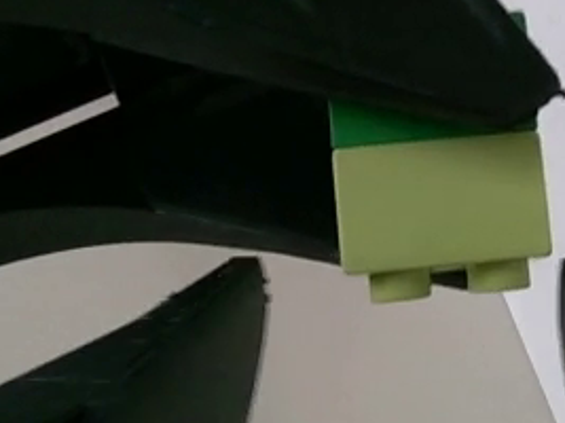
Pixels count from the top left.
In this photo, of pixel (235, 379) and pixel (331, 413), the one closer to the camera is pixel (235, 379).
In camera coordinates, pixel (210, 140) has a depth of 176 millimeters.
A straight line from pixel (451, 140) to pixel (166, 337) would be 49 millimeters long.
The direct distance between pixel (235, 379) and pixel (210, 140) works out to 59 millimeters.
The direct distance between pixel (331, 413) and pixel (157, 381) works out to 607 millimeters.
The distance from the camera to pixel (166, 337) is 110 millimeters.
